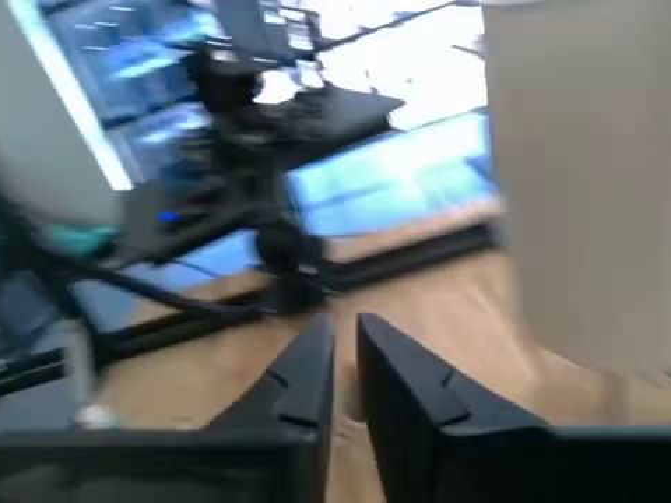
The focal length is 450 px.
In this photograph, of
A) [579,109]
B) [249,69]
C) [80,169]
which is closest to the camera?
[579,109]

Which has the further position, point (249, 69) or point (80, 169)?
point (80, 169)

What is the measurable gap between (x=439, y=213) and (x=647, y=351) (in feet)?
2.034

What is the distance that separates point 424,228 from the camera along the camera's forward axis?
0.861 metres

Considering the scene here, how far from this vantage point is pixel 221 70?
0.533 meters

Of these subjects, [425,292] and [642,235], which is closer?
[642,235]

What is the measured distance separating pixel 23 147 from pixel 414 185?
2.869m

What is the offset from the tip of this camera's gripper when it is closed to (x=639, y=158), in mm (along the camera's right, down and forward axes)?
(141, -63, 114)

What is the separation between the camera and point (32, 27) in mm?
2955

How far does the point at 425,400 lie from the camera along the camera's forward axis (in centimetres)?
6.5

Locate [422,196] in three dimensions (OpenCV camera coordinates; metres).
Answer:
(0.533, -0.341, 2.826)

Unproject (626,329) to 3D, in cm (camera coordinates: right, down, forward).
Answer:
(17.7, 4.7, 28.4)

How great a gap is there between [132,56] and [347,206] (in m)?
2.017

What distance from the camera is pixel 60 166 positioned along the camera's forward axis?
131.32 inches

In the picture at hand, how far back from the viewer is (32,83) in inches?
119.89

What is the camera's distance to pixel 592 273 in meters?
0.275

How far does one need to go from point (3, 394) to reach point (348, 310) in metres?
0.646

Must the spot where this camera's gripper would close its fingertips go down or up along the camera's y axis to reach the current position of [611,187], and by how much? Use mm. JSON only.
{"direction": "up", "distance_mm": 51}

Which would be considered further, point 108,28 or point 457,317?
point 108,28

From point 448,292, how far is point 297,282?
9.24 inches

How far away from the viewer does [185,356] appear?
28.72 inches

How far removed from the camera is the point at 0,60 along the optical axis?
9.612 feet

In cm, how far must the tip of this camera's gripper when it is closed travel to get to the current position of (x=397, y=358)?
3.2

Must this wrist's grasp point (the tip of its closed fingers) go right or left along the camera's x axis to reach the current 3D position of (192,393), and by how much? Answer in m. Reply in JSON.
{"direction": "left", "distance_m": 0.215}

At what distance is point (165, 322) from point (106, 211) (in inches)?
126.96

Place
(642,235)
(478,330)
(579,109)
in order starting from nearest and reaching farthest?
(579,109) → (642,235) → (478,330)

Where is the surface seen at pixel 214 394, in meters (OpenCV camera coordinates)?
(-0.174, 0.205, 0.637)
